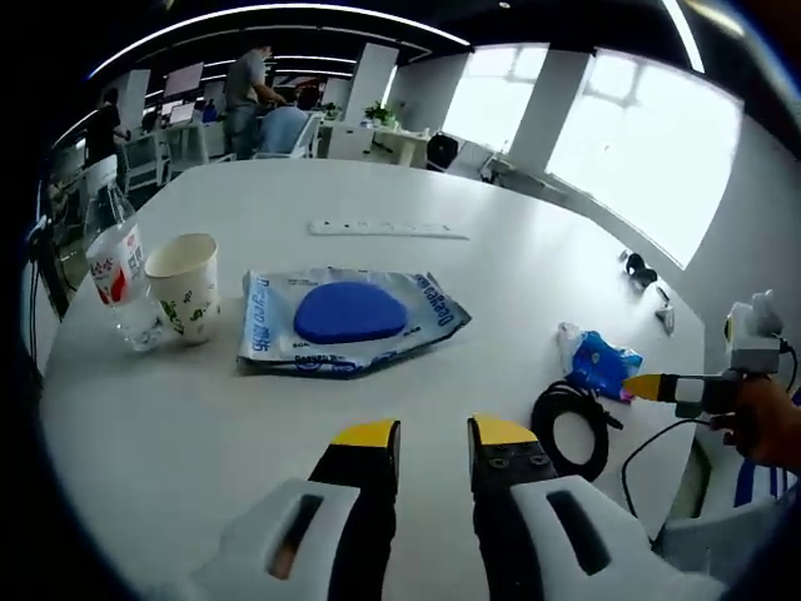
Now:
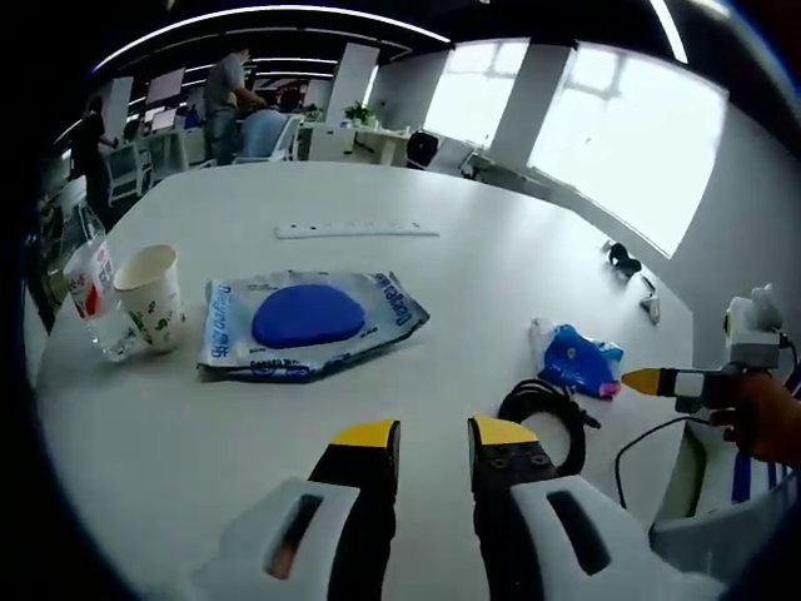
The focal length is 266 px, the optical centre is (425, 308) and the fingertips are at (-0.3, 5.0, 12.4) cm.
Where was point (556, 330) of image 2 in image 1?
[583, 335]
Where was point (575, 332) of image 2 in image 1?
[600, 338]
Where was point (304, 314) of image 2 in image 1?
[347, 311]
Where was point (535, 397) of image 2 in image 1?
[563, 398]
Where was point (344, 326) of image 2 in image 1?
[388, 324]
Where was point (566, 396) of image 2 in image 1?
[591, 398]
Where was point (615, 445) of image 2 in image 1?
[631, 446]
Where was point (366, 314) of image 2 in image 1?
[408, 314]
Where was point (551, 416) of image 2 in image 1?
[578, 416]
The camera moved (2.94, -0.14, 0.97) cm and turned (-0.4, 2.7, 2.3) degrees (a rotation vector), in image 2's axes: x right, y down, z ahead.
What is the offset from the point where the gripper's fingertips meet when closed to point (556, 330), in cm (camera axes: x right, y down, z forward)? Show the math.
Same point in image 1: (583, 335)
Lens distortion: too large to triangulate
Estimated depth ≈ 28.3 cm
Right of the camera ≈ 15.2 cm
Down from the camera ≈ 2.5 cm
Offset = (right, down, depth) - fingertips = (15.2, 2.5, 28.3) - (-0.3, 5.0, 12.4) = (15.5, -2.5, 15.9) cm
Between the fingers? no
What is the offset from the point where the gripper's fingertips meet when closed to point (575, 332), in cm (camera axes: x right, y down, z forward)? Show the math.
Same point in image 1: (600, 338)
Lens distortion: too large to triangulate
Estimated depth ≈ 29.1 cm
Right of the camera ≈ 18.5 cm
Down from the camera ≈ 3.0 cm
Offset = (right, down, depth) - fingertips = (18.5, 3.0, 29.1) - (-0.3, 5.0, 12.4) = (18.8, -2.0, 16.7) cm
Between the fingers? no
